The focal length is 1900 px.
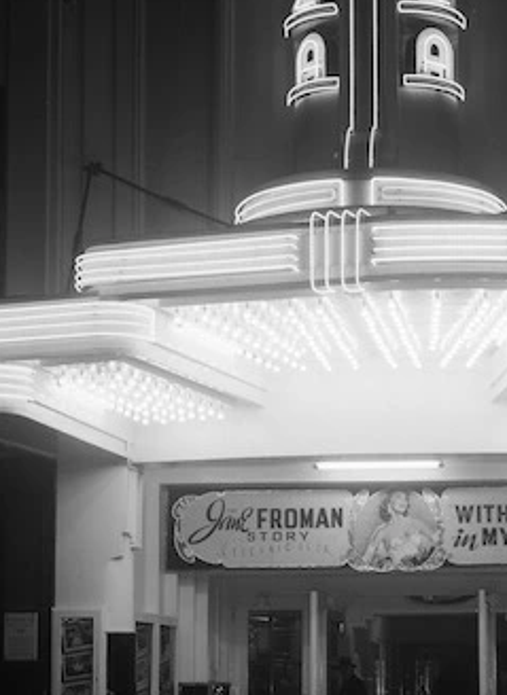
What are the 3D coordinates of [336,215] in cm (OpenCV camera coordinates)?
(61, -98, 1410)

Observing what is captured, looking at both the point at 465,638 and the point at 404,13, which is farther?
the point at 465,638

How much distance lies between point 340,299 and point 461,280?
1299 millimetres

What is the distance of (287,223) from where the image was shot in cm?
1440

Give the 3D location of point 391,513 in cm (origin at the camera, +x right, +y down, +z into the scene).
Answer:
(140, 169, 1927)

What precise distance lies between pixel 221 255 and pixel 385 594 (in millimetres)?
8493

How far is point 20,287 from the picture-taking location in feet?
62.0

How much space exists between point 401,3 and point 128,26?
3.54 m

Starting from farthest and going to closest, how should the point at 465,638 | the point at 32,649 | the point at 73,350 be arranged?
the point at 465,638
the point at 32,649
the point at 73,350

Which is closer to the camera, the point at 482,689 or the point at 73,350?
the point at 73,350

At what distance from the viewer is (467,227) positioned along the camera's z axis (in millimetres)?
13778

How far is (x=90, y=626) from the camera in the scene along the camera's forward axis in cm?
1838

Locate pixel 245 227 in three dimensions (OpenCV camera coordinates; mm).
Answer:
(-63, -905, 14436)

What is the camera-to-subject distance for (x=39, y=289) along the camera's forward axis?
1871 centimetres

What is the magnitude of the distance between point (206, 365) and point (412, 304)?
2.37 metres

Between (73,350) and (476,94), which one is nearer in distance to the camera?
(73,350)

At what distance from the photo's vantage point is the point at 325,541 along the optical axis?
19423mm

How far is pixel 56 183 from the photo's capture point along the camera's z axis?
1892 centimetres

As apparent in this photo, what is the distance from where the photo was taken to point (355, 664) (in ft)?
75.3

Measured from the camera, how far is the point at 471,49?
18.7m

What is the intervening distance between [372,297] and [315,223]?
100 cm

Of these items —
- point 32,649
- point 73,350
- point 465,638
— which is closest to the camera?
point 73,350

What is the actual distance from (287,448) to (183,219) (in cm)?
254
